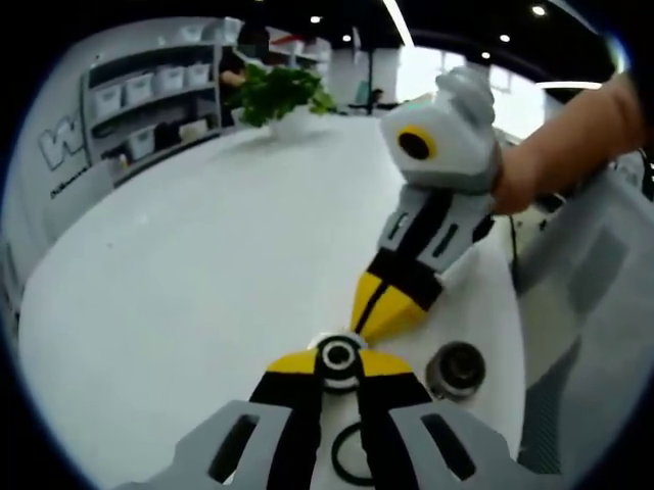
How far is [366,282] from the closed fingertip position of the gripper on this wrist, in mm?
56

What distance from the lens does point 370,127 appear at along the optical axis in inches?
37.92

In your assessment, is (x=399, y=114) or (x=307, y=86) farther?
(x=307, y=86)

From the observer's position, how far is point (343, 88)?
11.952 ft

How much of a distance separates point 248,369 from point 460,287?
0.649 ft

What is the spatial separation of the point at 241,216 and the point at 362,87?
74.72 inches

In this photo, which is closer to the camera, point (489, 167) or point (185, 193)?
point (489, 167)

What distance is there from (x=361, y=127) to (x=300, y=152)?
582 mm

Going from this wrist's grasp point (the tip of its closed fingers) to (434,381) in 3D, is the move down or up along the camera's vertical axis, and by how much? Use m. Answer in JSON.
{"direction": "down", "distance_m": 0.024}

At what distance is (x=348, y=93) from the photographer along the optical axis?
3.687m

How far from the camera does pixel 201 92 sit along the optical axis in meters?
1.677

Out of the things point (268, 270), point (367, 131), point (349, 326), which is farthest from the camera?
point (367, 131)

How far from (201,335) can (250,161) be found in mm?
467

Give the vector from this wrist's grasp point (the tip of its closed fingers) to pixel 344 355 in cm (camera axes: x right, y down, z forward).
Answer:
(0.3, 0.7, 0.9)

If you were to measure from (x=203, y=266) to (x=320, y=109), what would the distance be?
0.686 m

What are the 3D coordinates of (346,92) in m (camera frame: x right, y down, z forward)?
(0.263, -3.340, 3.685)

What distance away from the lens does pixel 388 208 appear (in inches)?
11.69

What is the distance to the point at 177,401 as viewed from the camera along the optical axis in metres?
0.097

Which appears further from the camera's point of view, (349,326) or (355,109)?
(355,109)

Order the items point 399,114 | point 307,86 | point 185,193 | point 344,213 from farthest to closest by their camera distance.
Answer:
point 307,86
point 185,193
point 344,213
point 399,114

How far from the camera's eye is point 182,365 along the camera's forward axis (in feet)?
0.396

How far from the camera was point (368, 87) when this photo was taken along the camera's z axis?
1.494 metres

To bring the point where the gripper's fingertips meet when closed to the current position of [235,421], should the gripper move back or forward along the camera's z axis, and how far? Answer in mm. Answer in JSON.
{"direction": "back", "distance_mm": 70}

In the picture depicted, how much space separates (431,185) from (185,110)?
2.799m

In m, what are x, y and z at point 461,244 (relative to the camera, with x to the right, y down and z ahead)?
(0.076, -0.004, 0.114)

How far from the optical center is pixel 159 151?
4.365ft

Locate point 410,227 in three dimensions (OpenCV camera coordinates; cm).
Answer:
(5.6, -1.8, 15.3)
